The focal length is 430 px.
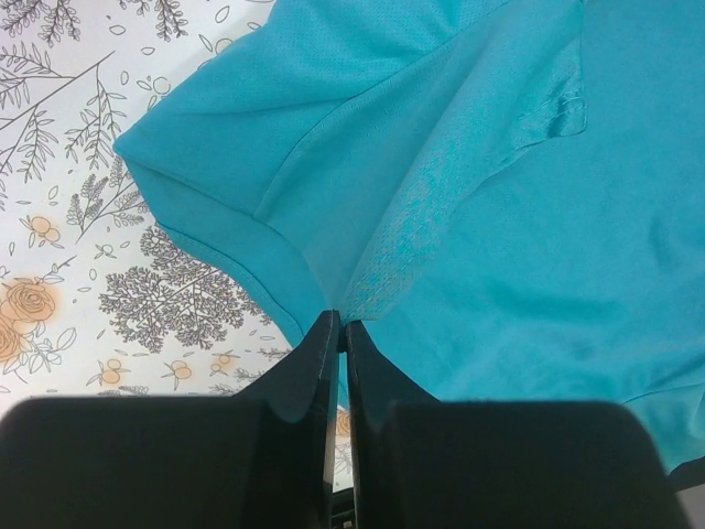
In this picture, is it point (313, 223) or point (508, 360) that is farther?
point (508, 360)

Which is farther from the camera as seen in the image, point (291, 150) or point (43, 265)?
point (43, 265)

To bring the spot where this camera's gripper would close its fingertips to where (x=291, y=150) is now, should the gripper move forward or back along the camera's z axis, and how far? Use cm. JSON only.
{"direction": "forward", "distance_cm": 6.8}

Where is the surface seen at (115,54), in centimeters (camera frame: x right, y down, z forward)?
(-10.9, -10.2, 20.4)

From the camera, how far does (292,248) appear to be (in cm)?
23.8

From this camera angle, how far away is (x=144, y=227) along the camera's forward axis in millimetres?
241

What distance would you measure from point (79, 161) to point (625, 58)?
0.28 metres

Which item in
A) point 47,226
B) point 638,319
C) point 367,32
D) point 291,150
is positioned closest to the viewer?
point 367,32

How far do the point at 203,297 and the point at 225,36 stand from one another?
0.14 metres

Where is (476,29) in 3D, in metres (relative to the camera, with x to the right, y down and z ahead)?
(0.060, -0.108, 0.193)

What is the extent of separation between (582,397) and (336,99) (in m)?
0.25

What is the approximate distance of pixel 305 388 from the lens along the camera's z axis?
3.22 inches

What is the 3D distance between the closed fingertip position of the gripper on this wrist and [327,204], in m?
0.09

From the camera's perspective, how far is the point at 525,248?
251mm

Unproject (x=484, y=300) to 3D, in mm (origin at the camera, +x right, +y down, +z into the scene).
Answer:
(83, 19, 257)

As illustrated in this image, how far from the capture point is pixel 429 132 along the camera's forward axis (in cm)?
20.7

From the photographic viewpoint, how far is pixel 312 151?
21.8 cm

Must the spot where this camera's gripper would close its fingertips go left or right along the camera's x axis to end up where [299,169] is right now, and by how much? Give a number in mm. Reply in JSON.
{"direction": "left", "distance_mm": 22}

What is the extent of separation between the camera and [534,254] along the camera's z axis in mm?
252

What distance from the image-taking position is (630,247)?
256 mm

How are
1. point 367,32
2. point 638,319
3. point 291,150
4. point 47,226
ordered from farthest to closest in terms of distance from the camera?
point 638,319
point 47,226
point 291,150
point 367,32

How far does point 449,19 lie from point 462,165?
0.227 feet

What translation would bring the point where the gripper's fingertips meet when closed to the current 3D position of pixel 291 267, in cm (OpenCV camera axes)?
(-2.8, -1.9, 9.2)

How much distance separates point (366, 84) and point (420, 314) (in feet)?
0.43

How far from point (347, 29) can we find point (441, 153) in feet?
0.24

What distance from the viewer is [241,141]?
0.698 ft
